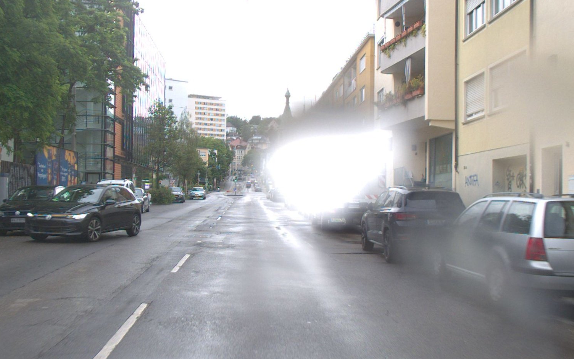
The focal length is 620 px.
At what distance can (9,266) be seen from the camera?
1103 centimetres

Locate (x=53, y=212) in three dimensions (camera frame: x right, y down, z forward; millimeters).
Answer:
(-5918, 803, 15551)

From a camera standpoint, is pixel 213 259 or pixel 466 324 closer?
pixel 466 324

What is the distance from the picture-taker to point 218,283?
32.5 ft

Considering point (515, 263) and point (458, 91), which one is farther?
point (458, 91)

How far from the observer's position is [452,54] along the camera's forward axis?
27794mm

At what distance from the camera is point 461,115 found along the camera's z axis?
23538mm

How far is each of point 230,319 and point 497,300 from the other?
368 cm

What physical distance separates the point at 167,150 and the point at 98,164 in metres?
6.82

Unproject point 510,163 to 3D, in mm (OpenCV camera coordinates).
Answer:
(7106, -496, 20110)

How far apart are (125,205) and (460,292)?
36.1 ft

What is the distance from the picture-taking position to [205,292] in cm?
891

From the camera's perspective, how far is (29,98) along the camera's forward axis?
24.5 m

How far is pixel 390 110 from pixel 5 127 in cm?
1834

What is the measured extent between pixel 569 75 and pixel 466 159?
761cm

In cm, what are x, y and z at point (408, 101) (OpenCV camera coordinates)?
(578, -353, 2996)

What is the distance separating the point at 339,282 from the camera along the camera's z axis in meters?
10.2

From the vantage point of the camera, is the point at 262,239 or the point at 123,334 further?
the point at 262,239

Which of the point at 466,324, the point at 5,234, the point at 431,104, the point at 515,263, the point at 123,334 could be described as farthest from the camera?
the point at 431,104

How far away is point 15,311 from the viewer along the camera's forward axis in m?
7.41

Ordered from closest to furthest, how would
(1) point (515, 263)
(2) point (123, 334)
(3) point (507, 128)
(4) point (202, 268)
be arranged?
(2) point (123, 334) → (1) point (515, 263) → (4) point (202, 268) → (3) point (507, 128)

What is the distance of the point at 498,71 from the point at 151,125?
3951cm

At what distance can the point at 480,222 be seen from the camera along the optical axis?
30.4ft
